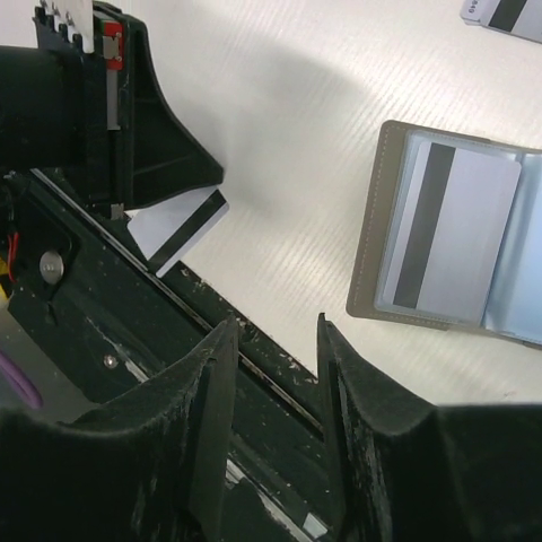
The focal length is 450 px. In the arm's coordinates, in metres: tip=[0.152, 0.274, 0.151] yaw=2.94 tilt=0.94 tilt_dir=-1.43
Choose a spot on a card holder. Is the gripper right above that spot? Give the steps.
Card holder: pixel (500, 239)
Where the gripper would land: (359, 307)
Gap right in the picture ≈ 0.068 m
Gap up in the picture ≈ 0.034 m
Picture right, in the arm's axes = (cos(yaw), sin(yaw)) = (cos(2.94), sin(2.94)) = (-0.980, 0.200)
Picture up, in the arm's axes = (-sin(yaw), cos(yaw)) = (-0.200, -0.980)
Move = gap right × picture right + gap up × picture up = 0.068 × (-0.980, 0.200) + 0.034 × (-0.200, -0.980) = (-0.073, -0.020) m
Target = tip + move = (0.152, 0.274) + (-0.073, -0.020) = (0.079, 0.254) m
Length of the move = √((-0.073)² + (-0.020)²) = 0.076 m
Lined up (within 0.02 m)? 0.076 ≥ 0.02, so no
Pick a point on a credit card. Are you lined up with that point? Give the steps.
Credit card: pixel (525, 19)
Where the gripper would land: (359, 307)
Gap right in the picture ≈ 0.082 m
Gap up in the picture ≈ 0.152 m
Picture right, in the arm's axes = (cos(yaw), sin(yaw)) = (cos(2.94), sin(2.94)) = (-0.980, 0.200)
Picture up, in the arm's axes = (-sin(yaw), cos(yaw)) = (-0.200, -0.980)
Move = gap right × picture right + gap up × picture up = 0.082 × (-0.980, 0.200) + 0.152 × (-0.200, -0.980) = (-0.111, -0.133) m
Target = tip + move = (0.152, 0.274) + (-0.111, -0.133) = (0.041, 0.141) m
Length of the move = √((-0.111)² + (-0.133)²) = 0.173 m
Lined up (within 0.02 m)? 0.173 ≥ 0.02, so no
